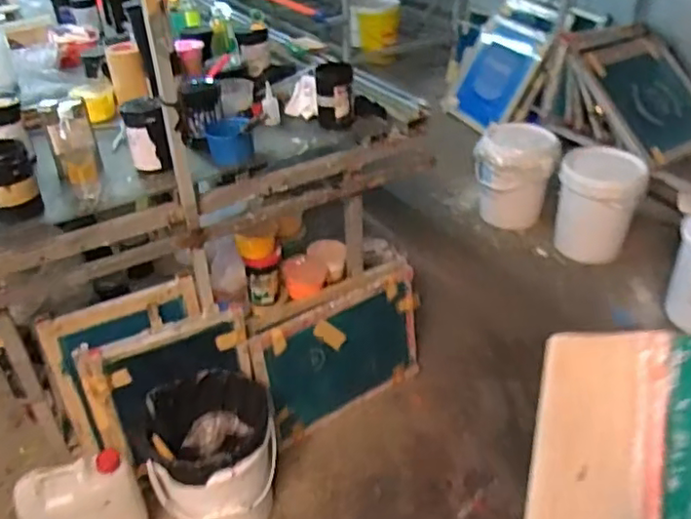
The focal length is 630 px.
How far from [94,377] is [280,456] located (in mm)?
605

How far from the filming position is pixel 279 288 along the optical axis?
5.948 ft

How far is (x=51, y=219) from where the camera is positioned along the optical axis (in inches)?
56.15

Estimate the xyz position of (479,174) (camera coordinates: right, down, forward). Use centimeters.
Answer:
(55.7, -35.5, 262.6)

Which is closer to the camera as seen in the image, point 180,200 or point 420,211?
point 180,200

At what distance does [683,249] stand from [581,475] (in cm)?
188.8

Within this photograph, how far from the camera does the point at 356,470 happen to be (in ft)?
5.85

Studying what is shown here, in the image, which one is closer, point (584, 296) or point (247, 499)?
point (247, 499)

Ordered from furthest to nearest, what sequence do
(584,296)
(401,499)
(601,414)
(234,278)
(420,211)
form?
(420,211)
(584,296)
(234,278)
(401,499)
(601,414)

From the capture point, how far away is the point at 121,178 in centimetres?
148.7

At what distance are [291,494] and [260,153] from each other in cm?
92.7

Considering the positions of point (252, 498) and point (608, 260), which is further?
point (608, 260)

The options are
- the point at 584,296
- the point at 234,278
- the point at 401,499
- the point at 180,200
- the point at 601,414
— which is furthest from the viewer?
the point at 584,296

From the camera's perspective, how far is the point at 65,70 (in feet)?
6.55

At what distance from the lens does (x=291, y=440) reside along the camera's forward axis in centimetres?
185.3

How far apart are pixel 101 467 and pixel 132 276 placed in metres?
0.83

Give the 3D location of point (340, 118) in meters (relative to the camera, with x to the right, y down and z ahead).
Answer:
(-0.013, -0.367, 1.629)

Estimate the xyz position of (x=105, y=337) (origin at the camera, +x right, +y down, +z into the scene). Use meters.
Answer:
(-0.594, 0.192, 1.526)

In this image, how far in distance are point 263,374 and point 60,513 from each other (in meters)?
0.59

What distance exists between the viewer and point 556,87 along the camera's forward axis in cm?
262.7

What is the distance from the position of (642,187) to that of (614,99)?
1.233 feet

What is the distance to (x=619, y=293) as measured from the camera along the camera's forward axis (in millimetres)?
2274

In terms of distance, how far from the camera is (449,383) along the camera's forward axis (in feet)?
6.58
